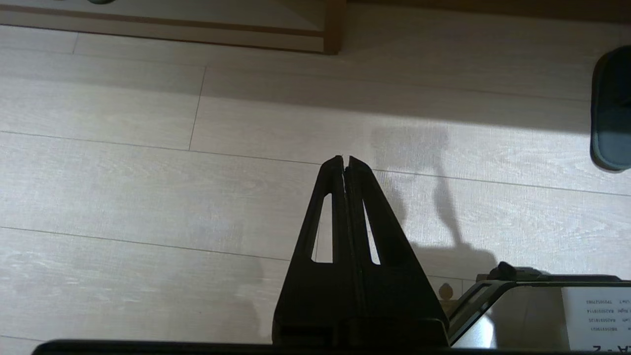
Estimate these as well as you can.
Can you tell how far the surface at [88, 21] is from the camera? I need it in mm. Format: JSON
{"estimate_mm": 675}
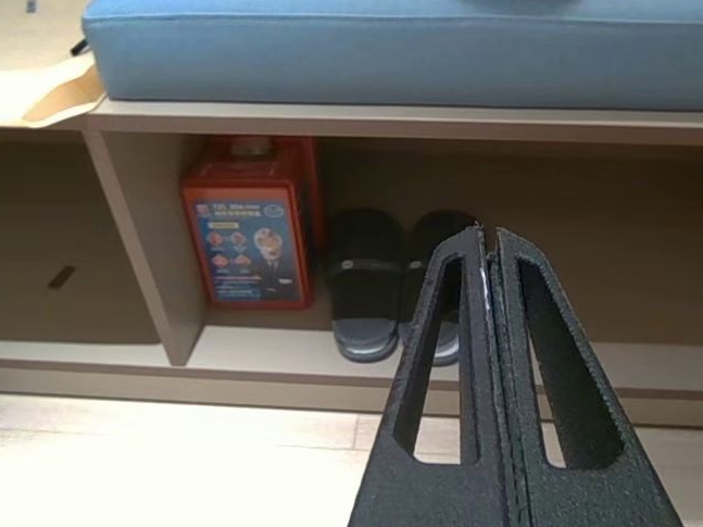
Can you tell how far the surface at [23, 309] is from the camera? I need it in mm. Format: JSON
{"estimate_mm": 996}
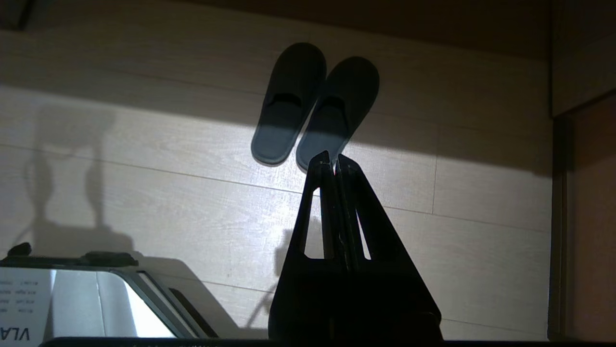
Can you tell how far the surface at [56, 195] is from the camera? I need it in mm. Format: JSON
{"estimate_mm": 604}
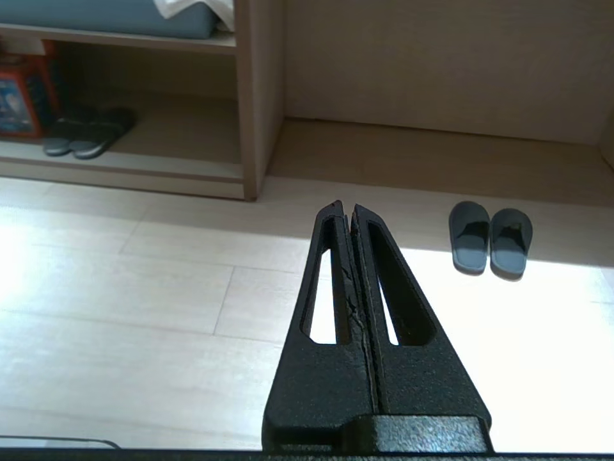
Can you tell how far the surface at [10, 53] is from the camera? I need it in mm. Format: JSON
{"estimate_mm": 1217}
